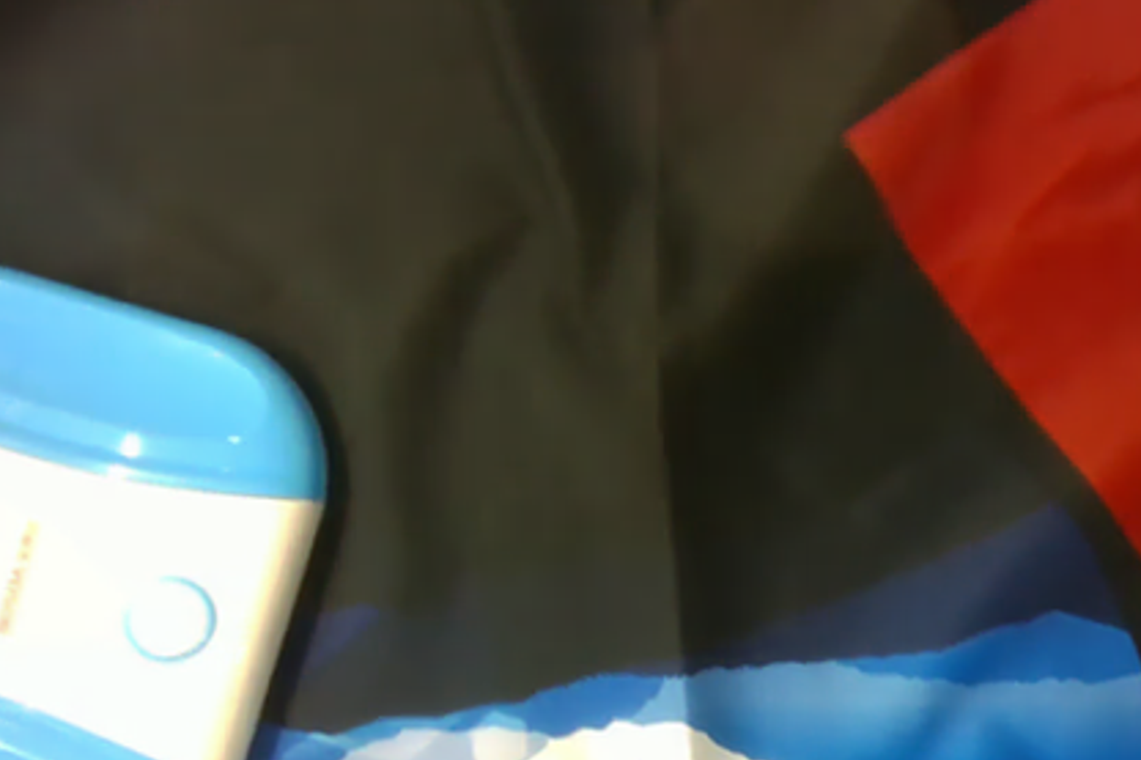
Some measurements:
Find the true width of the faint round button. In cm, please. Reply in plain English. The faint round button: about 2.6 centimetres.
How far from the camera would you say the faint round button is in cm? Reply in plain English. The depth is 37.0 centimetres.
